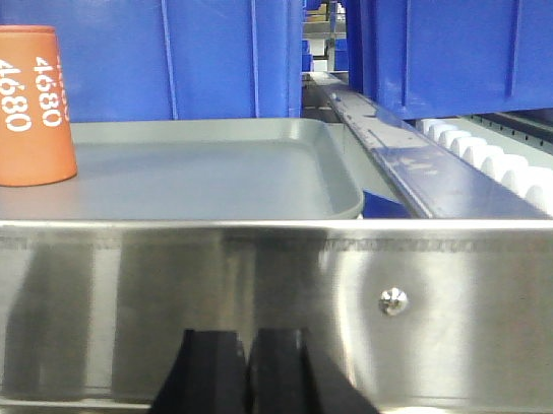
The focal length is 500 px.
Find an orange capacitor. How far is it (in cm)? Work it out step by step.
Pixel: (12, 60)
Edge pixels: (7, 26), (32, 185)
Span in the image = √((32 − 7)² + (185 − 26)²) = 161 px
Physical span ≈ 8.2 cm
Distance = focal length × physical span ÷ span in the image = 500 × 8.2 ÷ 161 = 25.5 cm
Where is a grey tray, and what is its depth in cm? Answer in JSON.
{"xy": [245, 167], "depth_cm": 31.7}
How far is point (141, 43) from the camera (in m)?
0.39
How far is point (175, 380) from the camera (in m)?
0.09
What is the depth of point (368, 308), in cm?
17.1
